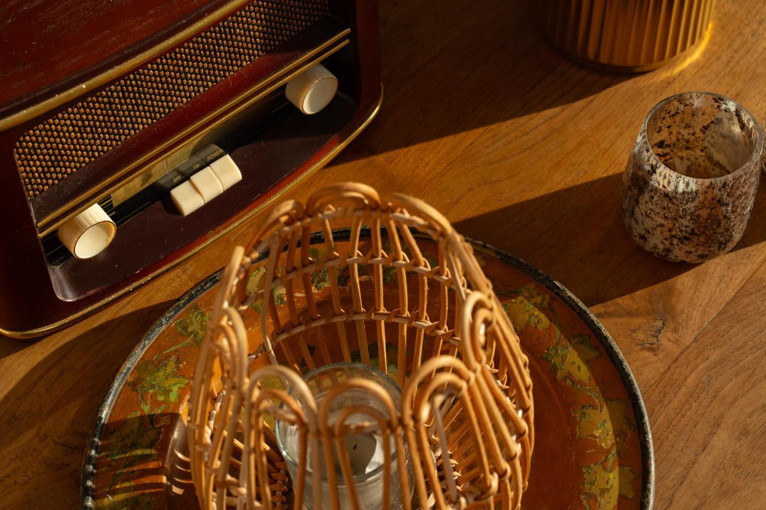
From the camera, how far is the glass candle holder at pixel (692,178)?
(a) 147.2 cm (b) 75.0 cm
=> b
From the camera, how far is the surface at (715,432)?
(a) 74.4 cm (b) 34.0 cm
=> a
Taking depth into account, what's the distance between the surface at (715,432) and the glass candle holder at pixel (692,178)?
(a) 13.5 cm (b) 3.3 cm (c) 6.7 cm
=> a
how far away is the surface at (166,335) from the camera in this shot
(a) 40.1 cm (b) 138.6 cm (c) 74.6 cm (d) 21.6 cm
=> c
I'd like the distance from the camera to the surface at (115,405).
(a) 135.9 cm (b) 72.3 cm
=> b
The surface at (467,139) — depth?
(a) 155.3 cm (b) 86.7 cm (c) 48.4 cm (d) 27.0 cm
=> b
